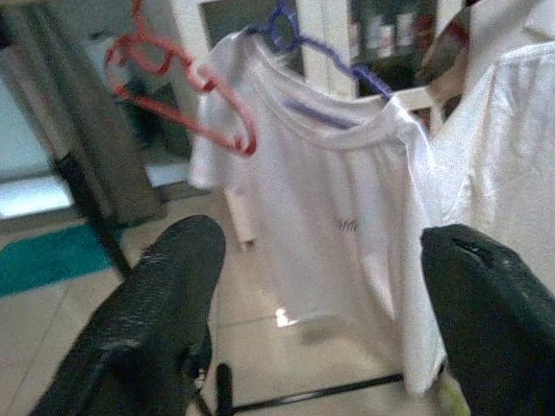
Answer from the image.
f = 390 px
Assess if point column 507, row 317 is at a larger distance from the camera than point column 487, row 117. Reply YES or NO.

NO

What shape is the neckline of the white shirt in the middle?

It has a rounded, scooped neckline.

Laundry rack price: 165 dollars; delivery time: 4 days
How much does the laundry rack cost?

The laundry rack costs 165 dollars.

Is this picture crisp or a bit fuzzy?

It's rather blurry and grainy, with soft edges throughout.

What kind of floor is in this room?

Shiny beige tiles

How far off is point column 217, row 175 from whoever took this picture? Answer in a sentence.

The depth of point column 217, row 175 is 55.5 cm.

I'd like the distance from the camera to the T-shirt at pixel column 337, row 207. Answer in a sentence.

Seen from the camera, the T-shirt at pixel column 337, row 207 lies at a depth of 46.3 cm.

